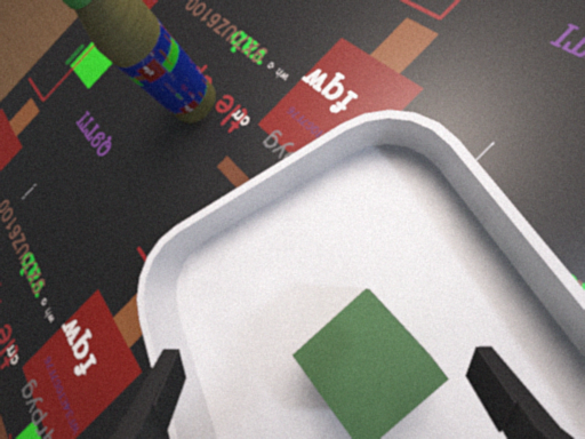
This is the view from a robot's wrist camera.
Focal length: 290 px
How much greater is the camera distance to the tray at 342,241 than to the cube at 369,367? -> That's about 0.073 metres.
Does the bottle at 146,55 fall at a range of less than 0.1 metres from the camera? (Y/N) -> N
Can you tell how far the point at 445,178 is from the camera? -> About 0.206 metres from the camera.
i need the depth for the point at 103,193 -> Somewhere near 0.304 metres.
